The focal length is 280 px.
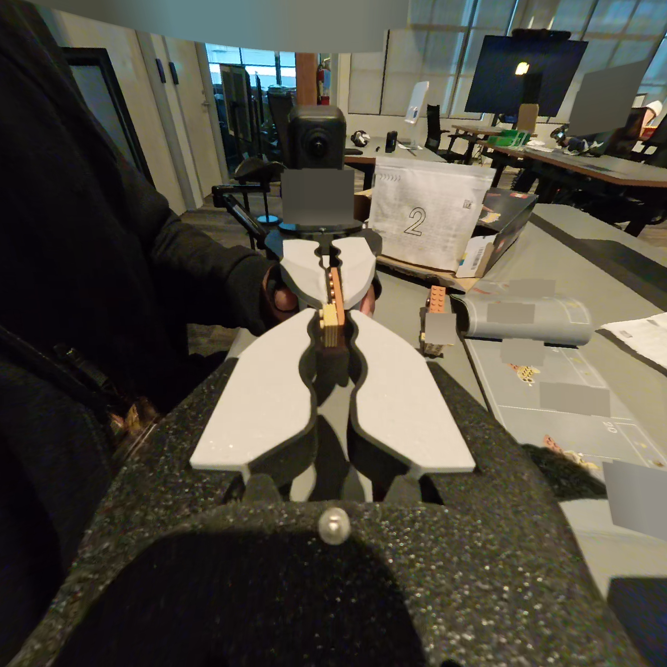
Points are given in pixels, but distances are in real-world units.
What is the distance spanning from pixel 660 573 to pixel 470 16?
24.620 ft

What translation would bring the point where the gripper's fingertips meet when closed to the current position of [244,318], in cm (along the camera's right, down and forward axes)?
(-10.2, -0.8, 17.6)

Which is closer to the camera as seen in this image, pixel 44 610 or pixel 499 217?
pixel 44 610

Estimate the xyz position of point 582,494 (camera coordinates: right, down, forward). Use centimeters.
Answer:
(17.3, 11.2, 19.5)

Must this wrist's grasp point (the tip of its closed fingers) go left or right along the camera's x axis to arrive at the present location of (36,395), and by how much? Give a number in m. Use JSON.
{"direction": "left", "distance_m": 0.174}

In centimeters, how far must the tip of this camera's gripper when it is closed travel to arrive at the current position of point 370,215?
38.4

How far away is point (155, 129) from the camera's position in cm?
247.1

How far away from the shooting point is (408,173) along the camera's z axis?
418 mm

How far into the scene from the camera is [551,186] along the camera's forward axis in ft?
8.645

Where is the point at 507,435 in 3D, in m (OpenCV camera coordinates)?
(0.044, 0.026, 0.071)

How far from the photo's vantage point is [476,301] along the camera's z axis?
326 millimetres

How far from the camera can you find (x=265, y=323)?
316 millimetres

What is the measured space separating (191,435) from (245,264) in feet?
0.916

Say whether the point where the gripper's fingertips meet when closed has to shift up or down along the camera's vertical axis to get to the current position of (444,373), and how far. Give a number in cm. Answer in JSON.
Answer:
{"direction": "down", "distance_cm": 2.3}

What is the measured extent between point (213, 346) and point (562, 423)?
142.4 centimetres

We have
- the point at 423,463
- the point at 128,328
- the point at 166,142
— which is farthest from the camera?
the point at 166,142

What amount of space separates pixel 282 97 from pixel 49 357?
249.1 cm

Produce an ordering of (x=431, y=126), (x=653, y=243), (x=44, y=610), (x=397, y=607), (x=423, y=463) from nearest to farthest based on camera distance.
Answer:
(x=397, y=607) → (x=423, y=463) → (x=44, y=610) → (x=653, y=243) → (x=431, y=126)

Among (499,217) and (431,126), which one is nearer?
(499,217)

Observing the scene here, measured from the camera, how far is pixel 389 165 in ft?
1.401

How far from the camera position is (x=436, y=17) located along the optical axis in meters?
4.850

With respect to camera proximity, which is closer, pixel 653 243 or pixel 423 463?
pixel 423 463

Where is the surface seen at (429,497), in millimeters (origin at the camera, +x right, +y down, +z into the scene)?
(21, 36, 61)

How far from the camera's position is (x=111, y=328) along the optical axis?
0.763ft

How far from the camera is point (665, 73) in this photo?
4.663 m

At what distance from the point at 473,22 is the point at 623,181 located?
5.378 metres

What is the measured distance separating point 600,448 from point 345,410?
7.99 inches
